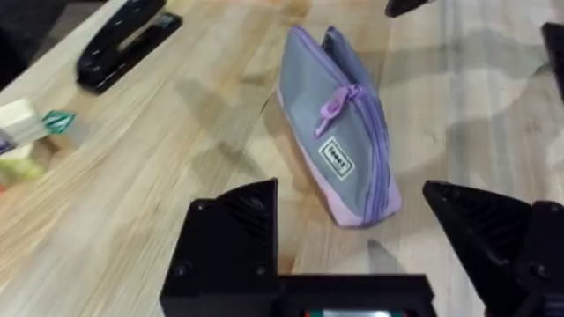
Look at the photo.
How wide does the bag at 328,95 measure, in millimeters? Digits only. 90
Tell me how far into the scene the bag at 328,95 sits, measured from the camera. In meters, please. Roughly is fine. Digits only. 0.31
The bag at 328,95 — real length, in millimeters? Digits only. 212
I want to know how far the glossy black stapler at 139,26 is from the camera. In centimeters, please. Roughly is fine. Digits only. 43
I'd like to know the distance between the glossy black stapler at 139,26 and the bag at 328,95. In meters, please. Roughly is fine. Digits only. 0.29
